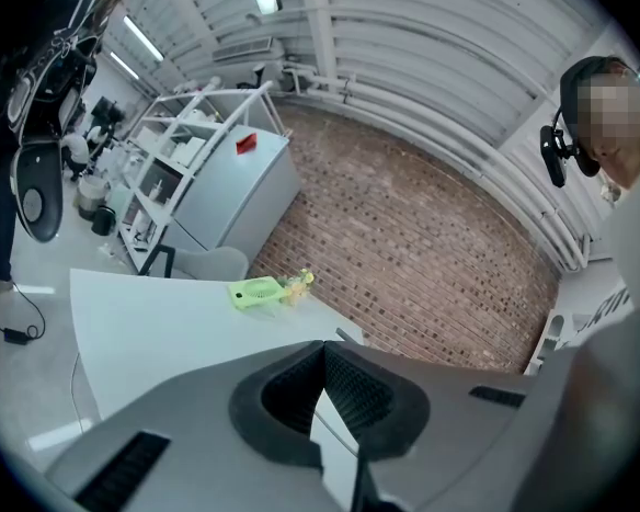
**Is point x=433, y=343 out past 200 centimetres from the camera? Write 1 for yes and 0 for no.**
0

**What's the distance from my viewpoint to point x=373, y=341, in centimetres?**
127 centimetres

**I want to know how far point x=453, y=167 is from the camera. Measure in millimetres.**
1358 millimetres

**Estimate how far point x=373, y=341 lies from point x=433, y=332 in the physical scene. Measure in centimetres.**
55 centimetres

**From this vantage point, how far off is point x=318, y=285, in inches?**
55 inches

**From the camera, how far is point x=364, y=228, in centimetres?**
141 centimetres

